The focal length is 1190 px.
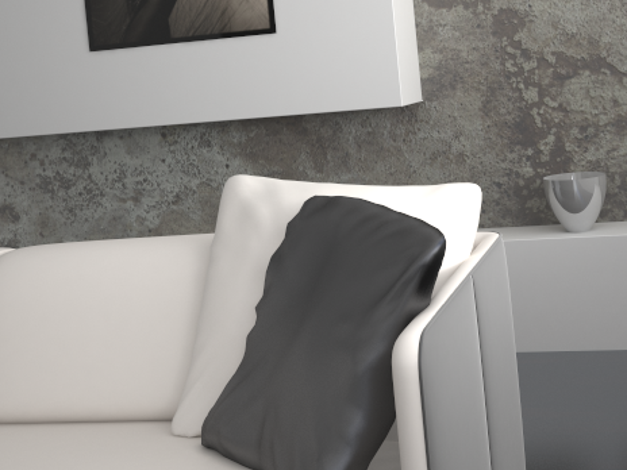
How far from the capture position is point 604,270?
3959 mm

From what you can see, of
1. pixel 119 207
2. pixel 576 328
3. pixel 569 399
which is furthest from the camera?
pixel 119 207

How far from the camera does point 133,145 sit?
4.78 m

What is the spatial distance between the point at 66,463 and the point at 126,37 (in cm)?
244

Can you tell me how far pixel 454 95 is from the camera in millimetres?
4310

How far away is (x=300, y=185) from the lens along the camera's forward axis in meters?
2.40

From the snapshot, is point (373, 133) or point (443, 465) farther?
point (373, 133)

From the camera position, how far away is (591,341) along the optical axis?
402 centimetres

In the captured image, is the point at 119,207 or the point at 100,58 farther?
the point at 119,207

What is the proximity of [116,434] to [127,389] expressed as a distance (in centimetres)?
10

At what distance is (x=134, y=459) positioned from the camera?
223 cm

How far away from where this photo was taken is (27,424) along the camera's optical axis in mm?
2574

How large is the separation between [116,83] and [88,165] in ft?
1.74

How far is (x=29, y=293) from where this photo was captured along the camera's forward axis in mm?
2594

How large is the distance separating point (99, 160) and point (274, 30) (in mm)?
1052

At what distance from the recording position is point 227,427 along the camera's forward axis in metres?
2.14

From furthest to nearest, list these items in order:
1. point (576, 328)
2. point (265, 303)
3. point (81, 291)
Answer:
point (576, 328)
point (81, 291)
point (265, 303)

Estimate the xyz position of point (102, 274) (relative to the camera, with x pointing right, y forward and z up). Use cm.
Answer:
(-44, 256, -8)

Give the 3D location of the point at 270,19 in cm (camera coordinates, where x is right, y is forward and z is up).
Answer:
(-15, 420, 77)

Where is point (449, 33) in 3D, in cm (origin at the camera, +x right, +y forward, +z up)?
(49, 428, 74)

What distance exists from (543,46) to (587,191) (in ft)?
1.88

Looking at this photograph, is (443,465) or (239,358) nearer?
(443,465)

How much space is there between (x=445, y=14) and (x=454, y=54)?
0.15 m
